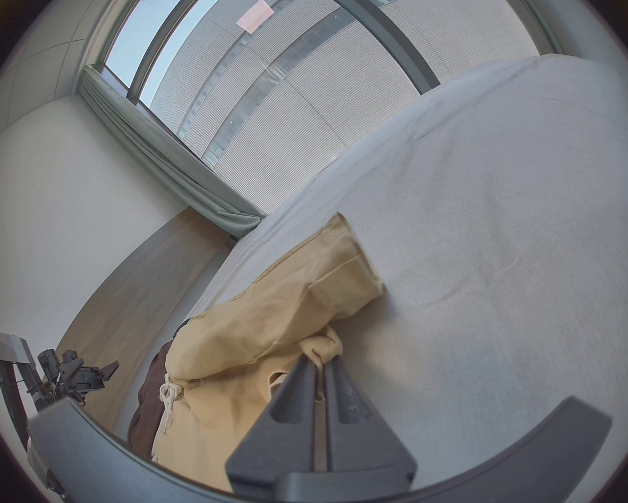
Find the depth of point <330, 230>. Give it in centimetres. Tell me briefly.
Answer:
The distance from the camera to point <330, 230> is 24.3 cm.
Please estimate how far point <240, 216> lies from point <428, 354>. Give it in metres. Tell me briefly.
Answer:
Point <428, 354> lies at a distance from point <240, 216> of about 1.237 m.
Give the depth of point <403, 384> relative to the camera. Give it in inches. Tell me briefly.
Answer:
The camera is separated from point <403, 384> by 2.8 in.
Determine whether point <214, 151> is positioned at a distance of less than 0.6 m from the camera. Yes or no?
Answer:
no
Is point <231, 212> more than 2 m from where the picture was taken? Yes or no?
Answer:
no
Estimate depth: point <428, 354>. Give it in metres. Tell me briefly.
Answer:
The distance between the lens and point <428, 354> is 0.072 m.
